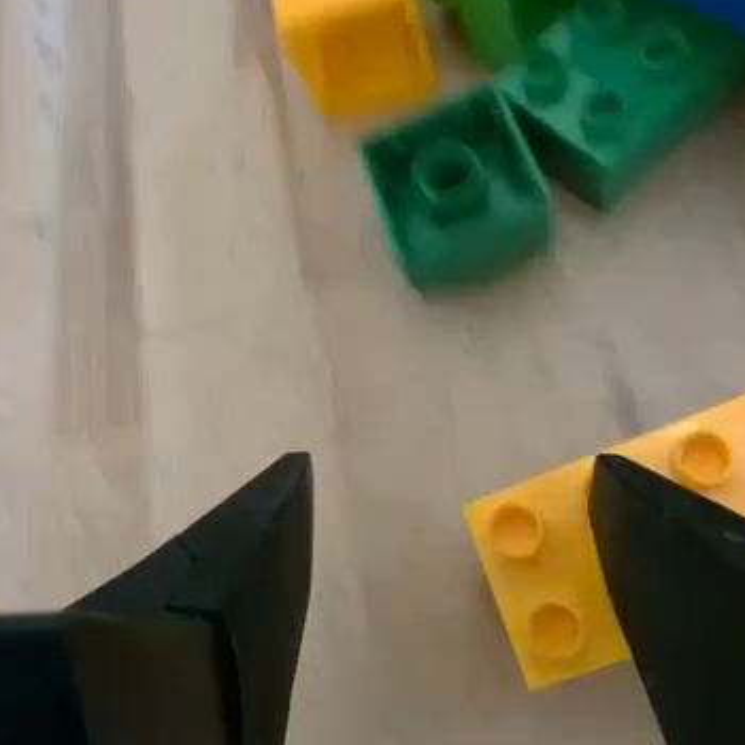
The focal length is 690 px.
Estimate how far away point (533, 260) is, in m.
0.15
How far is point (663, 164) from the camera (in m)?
0.15
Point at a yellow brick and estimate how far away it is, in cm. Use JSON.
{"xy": [352, 28], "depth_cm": 15.4}
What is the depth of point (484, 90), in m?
0.14
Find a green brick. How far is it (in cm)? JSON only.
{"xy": [460, 190], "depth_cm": 13.7}
